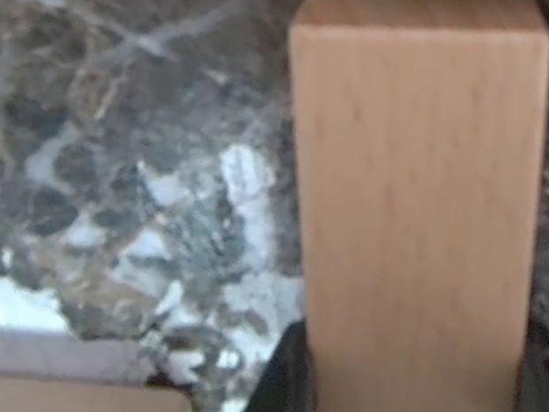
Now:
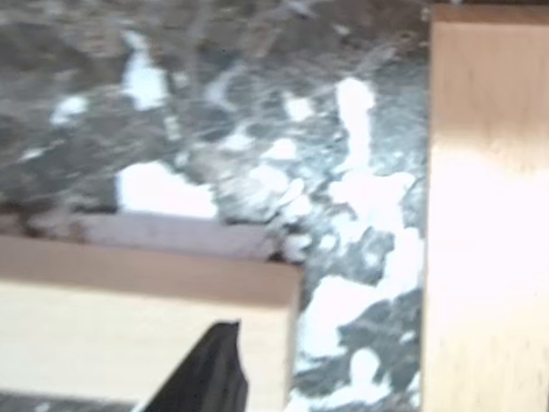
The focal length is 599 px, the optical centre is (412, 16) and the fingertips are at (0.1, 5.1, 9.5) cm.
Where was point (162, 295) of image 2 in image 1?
out of view
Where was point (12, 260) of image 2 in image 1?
out of view
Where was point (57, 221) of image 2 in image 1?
out of view
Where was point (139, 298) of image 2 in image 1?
out of view
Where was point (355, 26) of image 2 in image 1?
[238, 71]
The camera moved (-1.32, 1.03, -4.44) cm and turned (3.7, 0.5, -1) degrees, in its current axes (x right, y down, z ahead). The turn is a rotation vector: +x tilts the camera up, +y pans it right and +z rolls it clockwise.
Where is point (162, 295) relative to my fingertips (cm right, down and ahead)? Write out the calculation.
Match in image 1: out of view, so can't triangulate
Estimated depth ≈ 12.9 cm
Right of the camera ≈ -5.4 cm
Down from the camera ≈ 5.6 cm
From the fingertips = (right, down, depth) - fingertips = (-5.4, 5.6, 12.9) - (0.1, 5.1, 9.5) = (-5.5, 0.5, 3.4) cm
Between the fingers? no
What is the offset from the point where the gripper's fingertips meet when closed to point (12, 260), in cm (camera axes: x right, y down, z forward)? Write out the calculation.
Match in image 1: out of view, so can't triangulate
Estimated depth ≈ 13.3 cm
Right of the camera ≈ -8.9 cm
Down from the camera ≈ 5.1 cm
From the fingertips = (right, down, depth) - fingertips = (-8.9, 5.1, 13.3) - (0.1, 5.1, 9.5) = (-9.0, 0.0, 3.8) cm
Between the fingers? no
